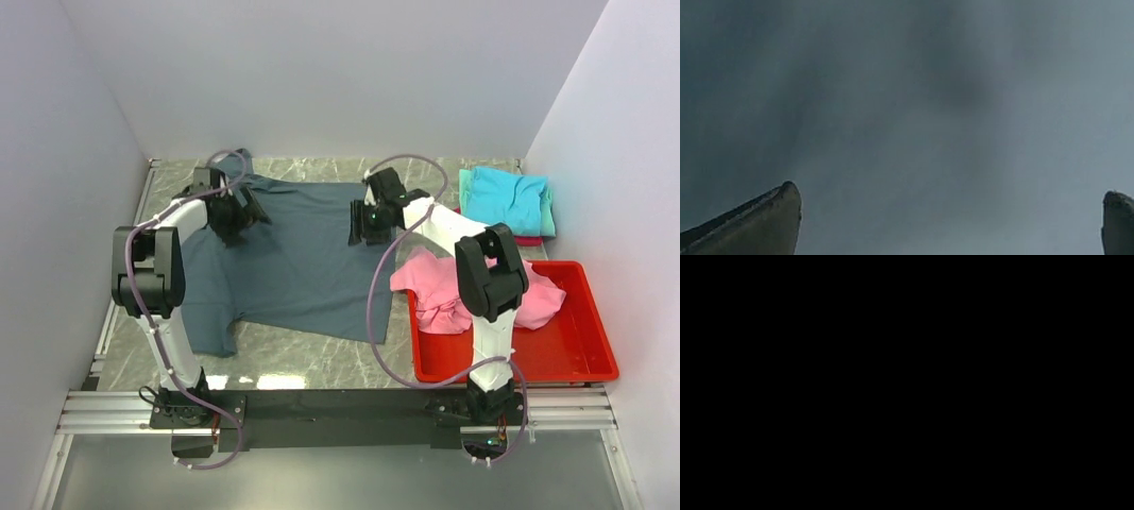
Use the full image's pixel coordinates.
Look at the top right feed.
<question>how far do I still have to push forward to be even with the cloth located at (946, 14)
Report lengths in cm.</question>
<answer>6</answer>
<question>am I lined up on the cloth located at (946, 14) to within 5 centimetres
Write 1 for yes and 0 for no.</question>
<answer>1</answer>
